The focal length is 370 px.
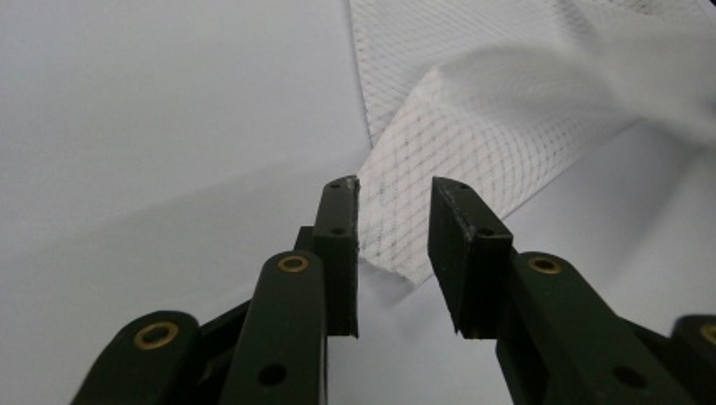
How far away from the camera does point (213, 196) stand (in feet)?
0.472

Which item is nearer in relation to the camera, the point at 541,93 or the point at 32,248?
the point at 32,248

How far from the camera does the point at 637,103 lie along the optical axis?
0.267 metres

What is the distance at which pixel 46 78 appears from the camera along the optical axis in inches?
5.58

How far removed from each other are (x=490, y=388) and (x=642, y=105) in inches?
9.74

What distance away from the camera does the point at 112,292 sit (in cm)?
12.1

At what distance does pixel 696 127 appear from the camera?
27.9cm

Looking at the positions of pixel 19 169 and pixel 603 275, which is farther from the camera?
pixel 603 275

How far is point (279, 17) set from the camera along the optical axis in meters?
0.191

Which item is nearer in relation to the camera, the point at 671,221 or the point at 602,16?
the point at 671,221

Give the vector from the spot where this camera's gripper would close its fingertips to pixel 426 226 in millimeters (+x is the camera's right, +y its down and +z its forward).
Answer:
(21, 9, 56)

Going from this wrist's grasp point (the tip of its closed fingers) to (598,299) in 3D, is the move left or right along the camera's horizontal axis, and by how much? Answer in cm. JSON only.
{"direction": "right", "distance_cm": 3.3}

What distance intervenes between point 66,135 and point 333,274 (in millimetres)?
124

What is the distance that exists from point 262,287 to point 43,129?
127 mm

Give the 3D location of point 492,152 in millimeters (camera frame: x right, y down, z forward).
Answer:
(72, -27, 196)

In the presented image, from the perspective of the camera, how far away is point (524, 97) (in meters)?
0.229

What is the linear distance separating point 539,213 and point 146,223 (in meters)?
0.182

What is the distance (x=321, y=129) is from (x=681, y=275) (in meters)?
0.219

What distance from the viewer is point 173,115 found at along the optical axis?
152mm

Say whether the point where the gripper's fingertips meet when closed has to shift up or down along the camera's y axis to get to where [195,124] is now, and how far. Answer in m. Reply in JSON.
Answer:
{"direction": "up", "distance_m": 0.035}

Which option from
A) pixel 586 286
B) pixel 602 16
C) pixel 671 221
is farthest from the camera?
pixel 602 16

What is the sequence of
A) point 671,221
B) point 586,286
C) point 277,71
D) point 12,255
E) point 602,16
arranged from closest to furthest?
point 586,286 → point 12,255 → point 277,71 → point 671,221 → point 602,16

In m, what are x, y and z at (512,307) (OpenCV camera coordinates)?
(0.032, 0.022, 0.076)

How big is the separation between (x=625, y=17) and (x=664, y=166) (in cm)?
15.3

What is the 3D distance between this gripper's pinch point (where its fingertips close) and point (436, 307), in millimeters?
62

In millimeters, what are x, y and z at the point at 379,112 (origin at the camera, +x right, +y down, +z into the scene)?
(11, -46, 188)

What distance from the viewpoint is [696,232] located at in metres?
0.229
